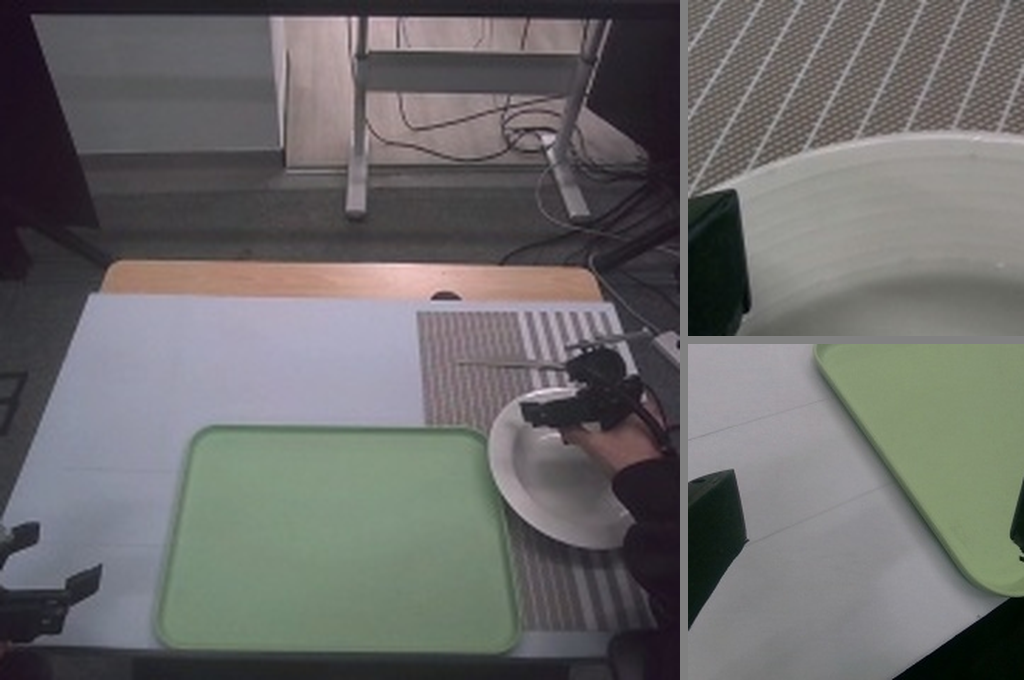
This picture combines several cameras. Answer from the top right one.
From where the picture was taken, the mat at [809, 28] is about 175 mm away.
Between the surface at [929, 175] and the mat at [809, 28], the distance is 80 mm.
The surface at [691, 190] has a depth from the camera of 164 mm.
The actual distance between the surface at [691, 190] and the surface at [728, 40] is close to 50 mm.
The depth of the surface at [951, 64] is 161 mm.
